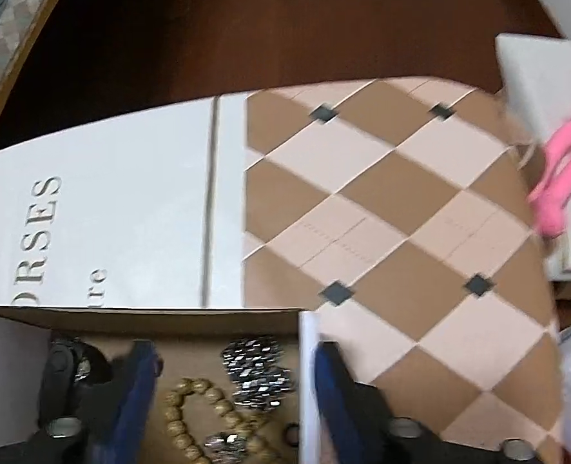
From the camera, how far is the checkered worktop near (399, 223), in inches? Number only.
8.9
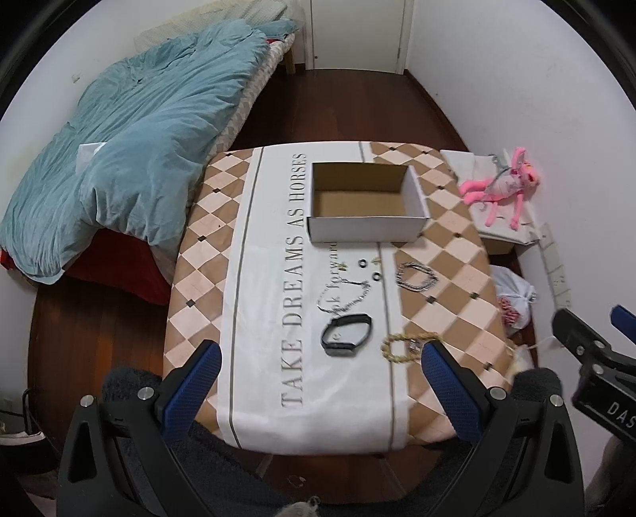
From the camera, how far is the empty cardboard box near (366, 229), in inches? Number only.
14.1
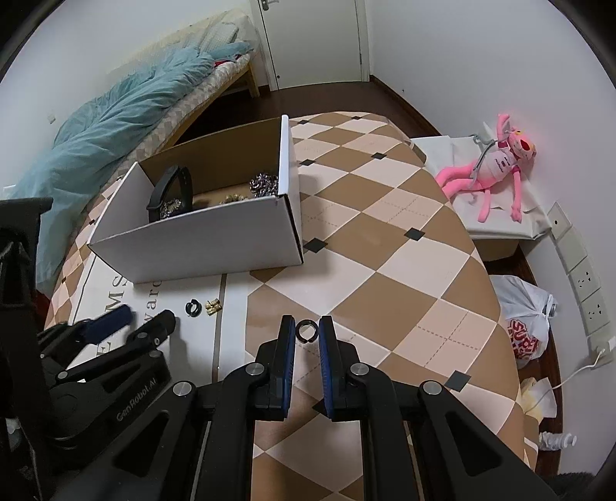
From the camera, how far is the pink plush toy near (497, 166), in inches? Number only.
18.2
